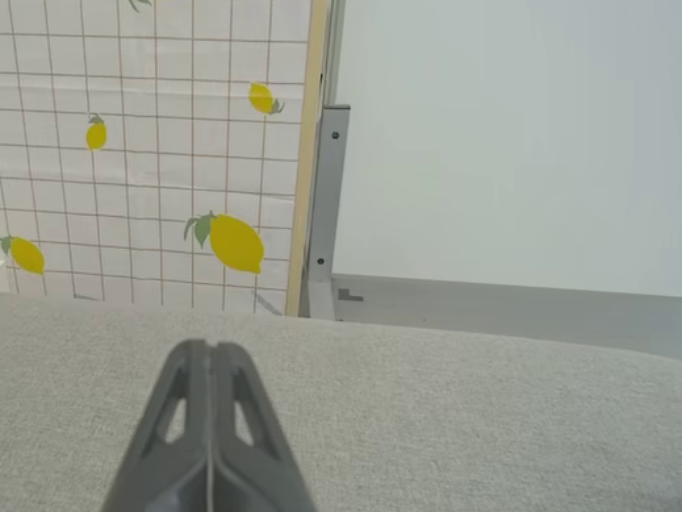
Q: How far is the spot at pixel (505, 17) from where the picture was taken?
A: ~1020 mm
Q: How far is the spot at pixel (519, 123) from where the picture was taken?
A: ~1084 mm
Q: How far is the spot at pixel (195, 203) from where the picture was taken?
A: ~939 mm
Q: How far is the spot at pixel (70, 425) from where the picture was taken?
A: ~321 mm
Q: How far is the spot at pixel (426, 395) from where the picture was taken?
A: ~400 mm
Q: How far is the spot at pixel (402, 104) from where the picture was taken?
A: ~1062 mm
